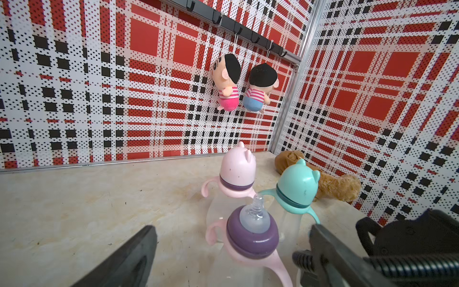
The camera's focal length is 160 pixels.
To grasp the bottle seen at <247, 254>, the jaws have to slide right.
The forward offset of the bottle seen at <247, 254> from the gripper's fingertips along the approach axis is 4.6 cm.
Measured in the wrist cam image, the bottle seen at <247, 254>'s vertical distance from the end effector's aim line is 10.0 cm down.
